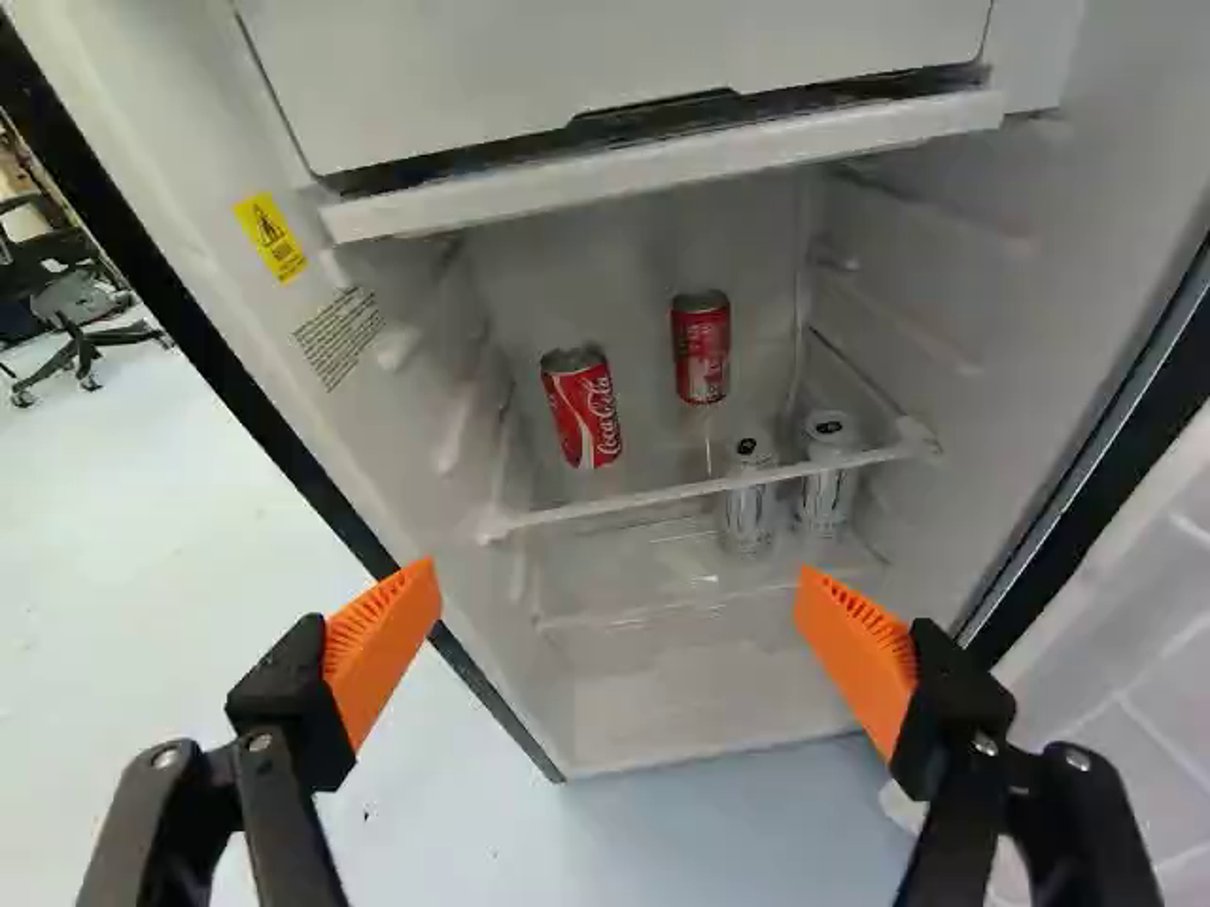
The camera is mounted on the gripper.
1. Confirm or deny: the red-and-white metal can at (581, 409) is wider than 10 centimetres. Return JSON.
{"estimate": false}
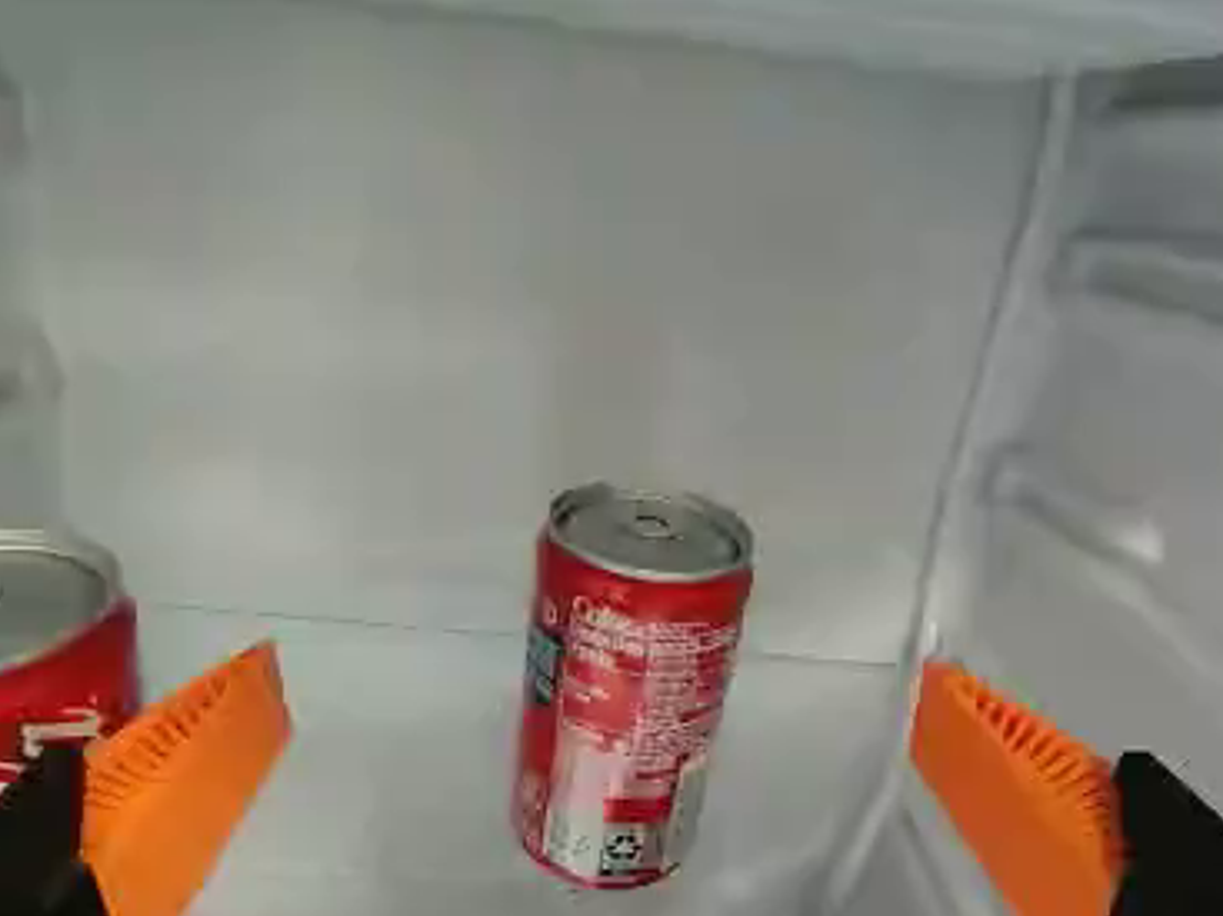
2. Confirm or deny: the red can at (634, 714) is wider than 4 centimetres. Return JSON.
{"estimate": true}
